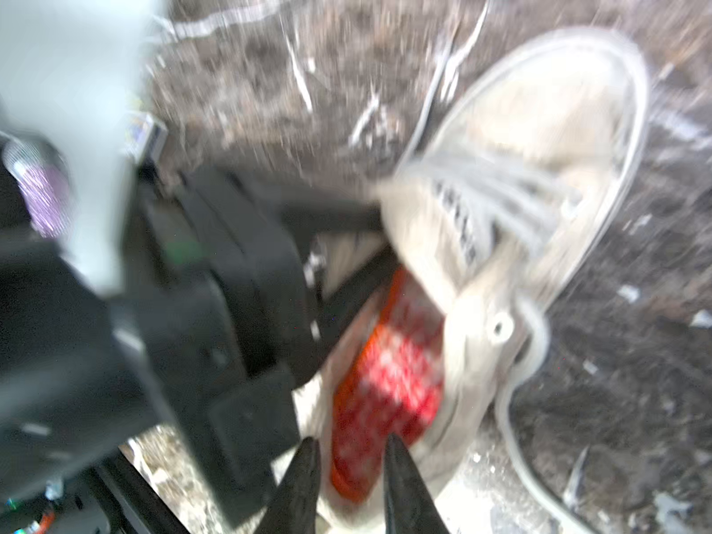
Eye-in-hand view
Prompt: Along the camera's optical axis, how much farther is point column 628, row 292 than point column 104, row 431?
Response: How much farther point column 628, row 292 is than point column 104, row 431 from the camera: 9 cm.

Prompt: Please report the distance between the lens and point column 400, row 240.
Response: From where the picture was taken, point column 400, row 240 is about 11 cm away.

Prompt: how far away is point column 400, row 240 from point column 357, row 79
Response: The actual distance between point column 357, row 79 and point column 400, row 240 is close to 20 cm.

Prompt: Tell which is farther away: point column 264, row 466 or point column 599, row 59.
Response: Of point column 264, row 466 and point column 599, row 59, the more distant from the viewpoint is point column 599, row 59.

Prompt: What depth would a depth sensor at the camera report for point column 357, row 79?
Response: From the lens, point column 357, row 79 is about 25 cm away.

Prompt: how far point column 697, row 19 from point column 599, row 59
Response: Measured point to point, point column 697, row 19 and point column 599, row 59 are 9 cm apart.

